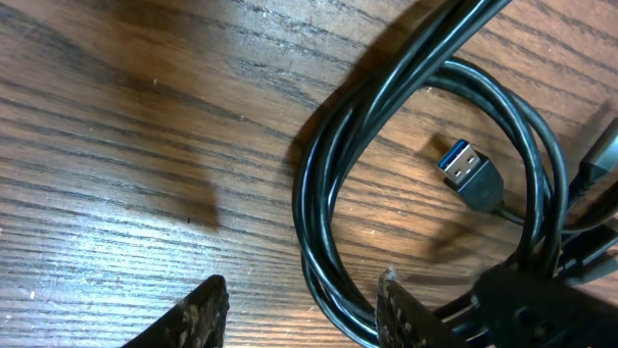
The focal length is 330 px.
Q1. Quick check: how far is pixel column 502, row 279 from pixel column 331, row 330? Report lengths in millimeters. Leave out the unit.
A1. 73

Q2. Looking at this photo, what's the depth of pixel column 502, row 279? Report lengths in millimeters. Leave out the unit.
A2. 119

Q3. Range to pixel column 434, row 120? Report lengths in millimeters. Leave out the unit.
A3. 117

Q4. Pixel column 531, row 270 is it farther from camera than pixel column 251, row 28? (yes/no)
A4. yes

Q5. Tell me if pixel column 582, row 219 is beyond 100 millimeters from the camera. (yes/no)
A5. yes

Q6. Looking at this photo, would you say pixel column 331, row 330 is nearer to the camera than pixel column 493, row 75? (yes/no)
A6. no

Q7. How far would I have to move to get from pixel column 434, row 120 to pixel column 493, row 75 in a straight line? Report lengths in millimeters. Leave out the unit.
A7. 26

